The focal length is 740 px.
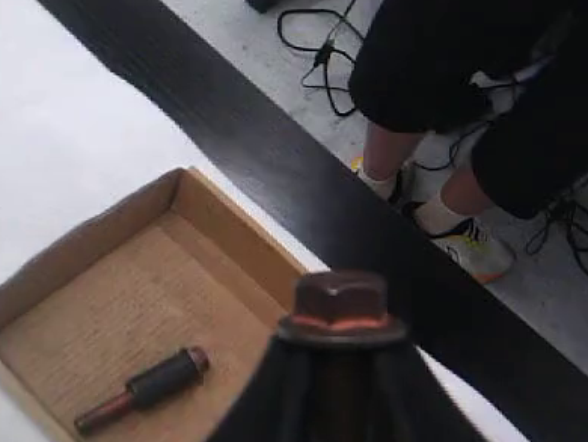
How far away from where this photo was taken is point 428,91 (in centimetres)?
90.8

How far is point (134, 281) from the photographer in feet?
1.45

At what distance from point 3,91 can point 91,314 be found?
161mm

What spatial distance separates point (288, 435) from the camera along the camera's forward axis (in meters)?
0.09

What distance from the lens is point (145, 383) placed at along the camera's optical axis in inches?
15.85

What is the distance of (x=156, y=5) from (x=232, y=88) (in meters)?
0.09

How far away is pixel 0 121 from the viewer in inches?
18.51

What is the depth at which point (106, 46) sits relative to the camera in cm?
52.0

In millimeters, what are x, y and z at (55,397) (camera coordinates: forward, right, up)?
(403, -124, -92)

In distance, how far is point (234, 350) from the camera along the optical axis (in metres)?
0.44

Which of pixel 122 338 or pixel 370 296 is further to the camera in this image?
pixel 122 338

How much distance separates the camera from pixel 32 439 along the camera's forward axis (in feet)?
1.29

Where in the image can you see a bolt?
(339, 305)

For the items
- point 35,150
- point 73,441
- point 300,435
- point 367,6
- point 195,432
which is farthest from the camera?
point 367,6

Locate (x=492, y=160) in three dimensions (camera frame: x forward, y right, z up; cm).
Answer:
(91.7, 25.0, 7.6)

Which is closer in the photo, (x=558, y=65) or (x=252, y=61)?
(x=558, y=65)

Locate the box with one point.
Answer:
(39, 282)

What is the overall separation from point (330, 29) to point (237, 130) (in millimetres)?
1169

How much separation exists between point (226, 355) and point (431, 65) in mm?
544
